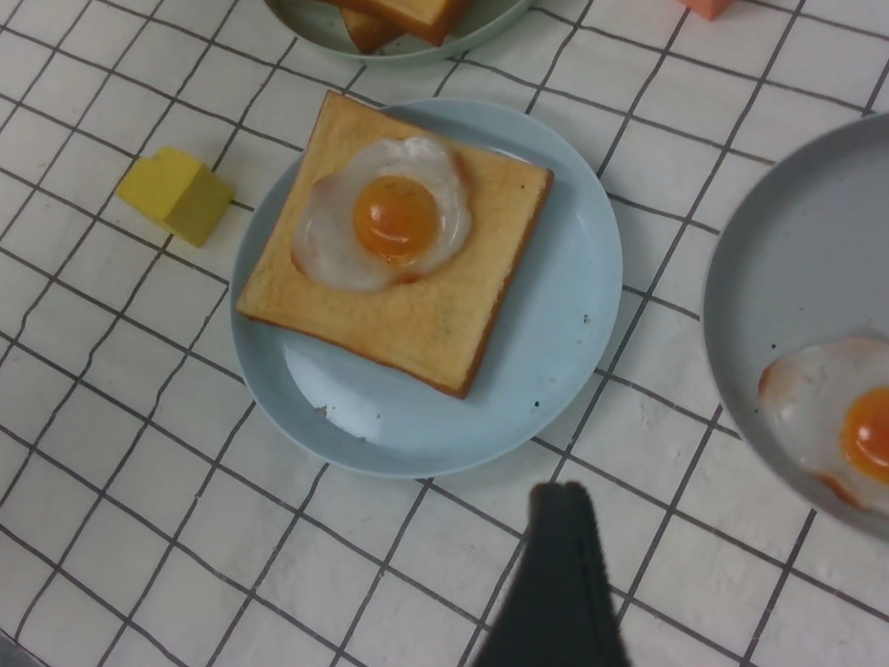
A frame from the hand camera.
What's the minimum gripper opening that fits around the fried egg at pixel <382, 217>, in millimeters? That'd be about 86 millimeters.
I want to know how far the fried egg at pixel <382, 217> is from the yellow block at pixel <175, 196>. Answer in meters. Somewhere around 0.115 meters.
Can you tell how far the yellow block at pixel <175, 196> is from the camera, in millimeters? Its depth is about 442 millimeters.
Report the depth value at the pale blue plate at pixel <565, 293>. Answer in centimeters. Looks like 40.6 centimeters.
